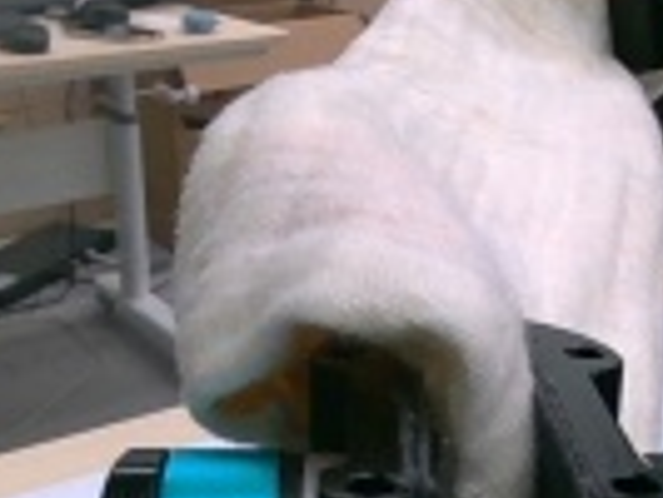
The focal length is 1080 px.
how far between pixel <112, 266> and pixel <515, 470>
Answer in feet. Roughly is fine.
Answer:
8 feet
Tell me how far into the scene pixel <57, 316> sits, measured from the camera. Answer in feet. Roughly is fine.
Answer:
8 feet
Is it more than 13 feet from the camera to pixel <112, 266>? (Y/N)
Answer:
N
I want to know how far pixel <7, 341> is from the camera. Answer in feet. Roughly is fine.
Answer:
7 feet
Report the point-to-point distance between pixel <7, 341> and pixel <635, 47>. Answer in feet. Roughly is fine.
Answer:
7 feet
